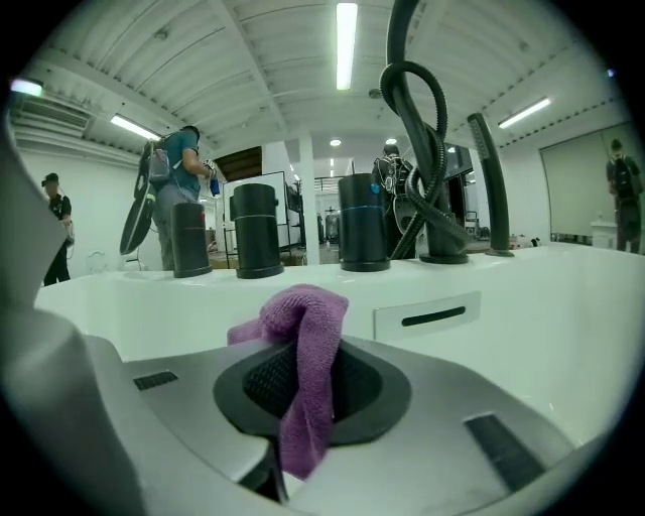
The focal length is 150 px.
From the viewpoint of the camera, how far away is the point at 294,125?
7.862 feet

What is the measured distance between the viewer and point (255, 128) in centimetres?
237.2

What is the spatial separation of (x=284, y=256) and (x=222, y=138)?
286.4 cm

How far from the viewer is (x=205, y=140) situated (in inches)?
87.13

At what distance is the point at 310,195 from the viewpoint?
2580mm

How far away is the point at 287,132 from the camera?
2.428 m

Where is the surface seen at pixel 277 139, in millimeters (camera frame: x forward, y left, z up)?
(2529, 792, 2293)

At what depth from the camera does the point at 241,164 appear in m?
3.262

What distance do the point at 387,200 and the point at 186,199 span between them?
1.797m

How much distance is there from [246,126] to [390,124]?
2784 millimetres

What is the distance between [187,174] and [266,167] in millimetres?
2298

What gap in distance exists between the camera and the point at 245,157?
3121mm

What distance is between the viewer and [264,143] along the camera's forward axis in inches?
102.92

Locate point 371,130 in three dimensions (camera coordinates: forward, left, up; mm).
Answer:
(2426, -1057, 2482)
